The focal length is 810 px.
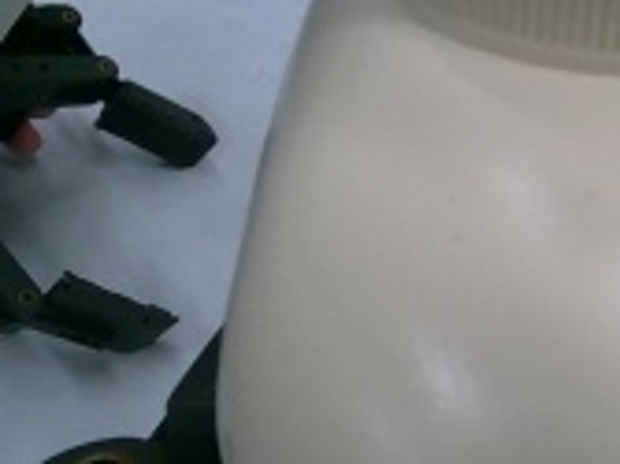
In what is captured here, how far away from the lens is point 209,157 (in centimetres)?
35.2

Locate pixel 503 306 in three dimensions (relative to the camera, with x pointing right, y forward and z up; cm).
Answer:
(1.5, 6.0, -0.6)

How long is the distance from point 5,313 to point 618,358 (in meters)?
0.24

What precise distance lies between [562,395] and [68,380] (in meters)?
0.27

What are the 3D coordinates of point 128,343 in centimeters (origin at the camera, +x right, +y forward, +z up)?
(-5.7, 28.3, -3.7)

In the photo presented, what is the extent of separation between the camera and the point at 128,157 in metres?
0.36

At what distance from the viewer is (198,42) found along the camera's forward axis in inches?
15.52

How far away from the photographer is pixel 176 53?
15.42 inches

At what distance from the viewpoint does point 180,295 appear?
0.31 meters

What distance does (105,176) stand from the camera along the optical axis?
1.161 feet

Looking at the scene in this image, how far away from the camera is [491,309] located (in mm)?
60

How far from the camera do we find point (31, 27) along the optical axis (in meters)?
0.31

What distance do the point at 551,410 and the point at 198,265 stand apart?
0.27 m

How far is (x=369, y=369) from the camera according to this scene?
6.3 cm

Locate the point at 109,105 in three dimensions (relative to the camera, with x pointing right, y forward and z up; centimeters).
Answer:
(-7.1, 32.6, 4.7)
